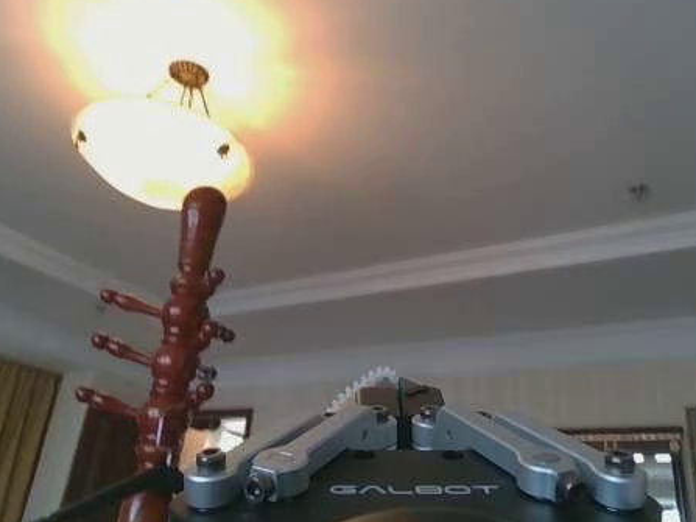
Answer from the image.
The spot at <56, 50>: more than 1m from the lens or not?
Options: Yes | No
Yes

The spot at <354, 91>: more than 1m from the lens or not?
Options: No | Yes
Yes

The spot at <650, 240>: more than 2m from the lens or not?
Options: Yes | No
Yes

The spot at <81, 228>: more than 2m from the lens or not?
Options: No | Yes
Yes

